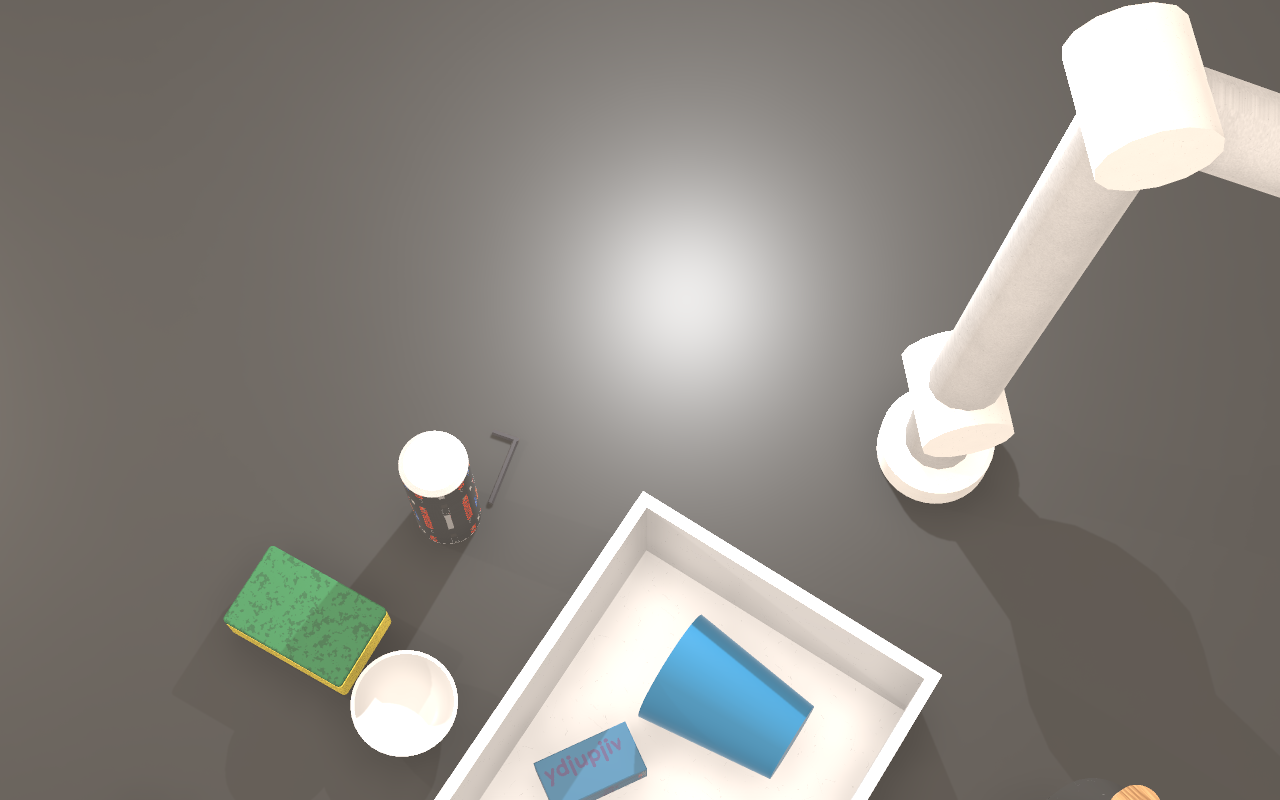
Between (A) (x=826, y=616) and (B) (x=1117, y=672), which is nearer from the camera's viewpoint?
(A) (x=826, y=616)

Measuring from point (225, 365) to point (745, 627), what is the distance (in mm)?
489

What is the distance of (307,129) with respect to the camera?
66.78 inches

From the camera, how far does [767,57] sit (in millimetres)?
1721

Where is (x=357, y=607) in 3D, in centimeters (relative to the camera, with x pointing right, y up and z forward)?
(-22.1, -16.3, 150.7)

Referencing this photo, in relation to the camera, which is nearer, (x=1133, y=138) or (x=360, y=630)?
(x=1133, y=138)

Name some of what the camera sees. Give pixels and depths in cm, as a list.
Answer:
- box (592, 766): 146.3 cm
- cup (725, 700): 143.1 cm

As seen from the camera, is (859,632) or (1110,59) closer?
(1110,59)

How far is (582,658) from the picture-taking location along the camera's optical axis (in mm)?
1527

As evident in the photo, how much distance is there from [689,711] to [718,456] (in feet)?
0.798

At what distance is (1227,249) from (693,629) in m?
0.592

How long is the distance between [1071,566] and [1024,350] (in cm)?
30.2

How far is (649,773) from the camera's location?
149.6cm

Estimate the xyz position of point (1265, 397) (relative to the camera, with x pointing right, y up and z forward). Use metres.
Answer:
(0.523, 0.002, 1.608)

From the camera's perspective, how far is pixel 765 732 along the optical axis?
142.8 centimetres

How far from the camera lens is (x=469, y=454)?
1.590 metres

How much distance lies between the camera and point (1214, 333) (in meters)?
1.628

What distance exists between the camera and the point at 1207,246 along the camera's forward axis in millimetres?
1656
